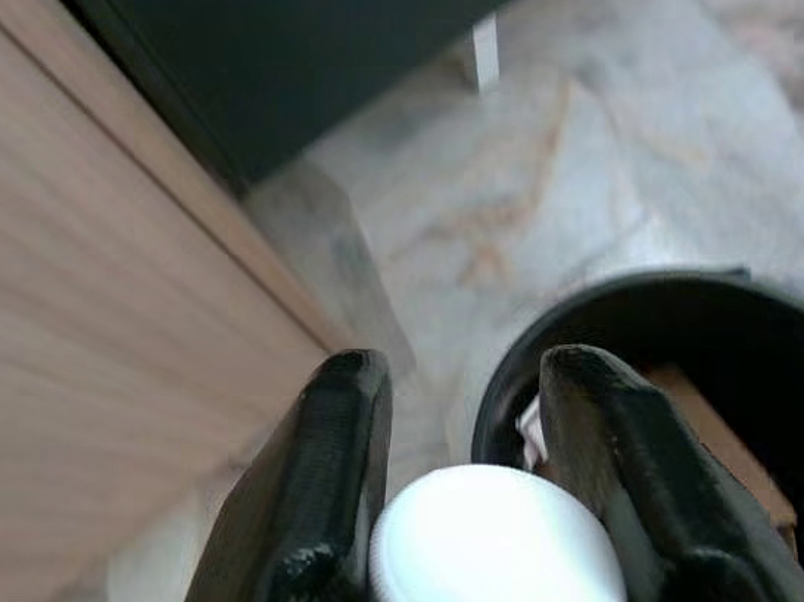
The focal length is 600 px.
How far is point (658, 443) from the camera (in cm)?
6.4
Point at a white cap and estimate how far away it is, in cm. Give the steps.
Location: (496, 579)
Edges: (370, 571), (620, 571)
Size in pixels = 620 - 370 = 250 px
Actual size ≈ 2.7 cm
Depth = focal length × actual size / size in pixels = 600 × 2.7 / 250 = 6.5 cm
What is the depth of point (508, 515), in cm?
6.7
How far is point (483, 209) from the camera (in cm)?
80.8
